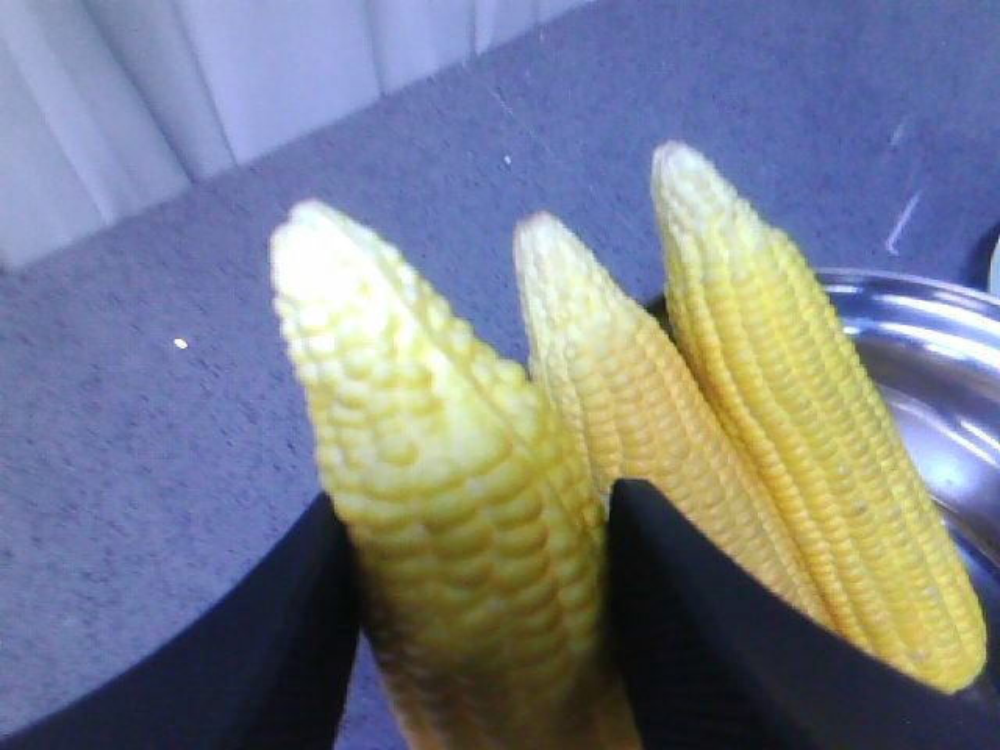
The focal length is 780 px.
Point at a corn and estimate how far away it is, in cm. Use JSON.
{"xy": [766, 344], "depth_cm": 20.8}
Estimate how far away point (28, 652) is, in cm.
33.4
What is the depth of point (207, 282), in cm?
43.9
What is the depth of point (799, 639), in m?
0.073
